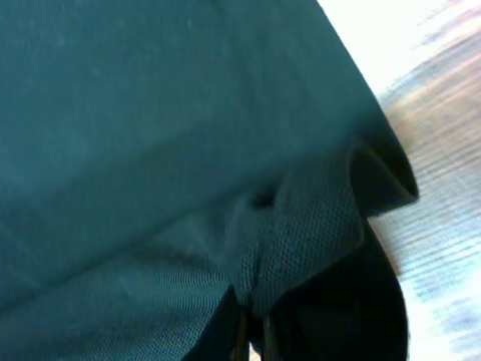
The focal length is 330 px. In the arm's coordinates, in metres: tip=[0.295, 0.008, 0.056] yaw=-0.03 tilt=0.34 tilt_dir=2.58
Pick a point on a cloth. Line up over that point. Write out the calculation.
Cloth: pixel (141, 116)
Going straight down, the gripper lands at: (294, 217)
Offset right in the picture ~ -0.076 m
Offset up in the picture ~ 0.047 m
Picture right, in the arm's axes = (cos(yaw), sin(yaw)) = (cos(-0.03), sin(-0.03)) = (1.000, -0.030)
Picture up, in the arm's axes = (-sin(yaw), cos(yaw)) = (0.030, 1.000)
Move = offset right * picture right + offset up * picture up = -0.076 * (1.000, -0.030) + 0.047 * (0.030, 1.000) = (-0.075, 0.049) m
Goal = tip + move = (0.295, 0.008) + (-0.075, 0.049) = (0.220, 0.057) m
Length of the move = sqrt((-0.075)**2 + 0.049**2) = 0.090 m
Lined up already (within 0.02 m)? 0.090 >= 0.02, so no
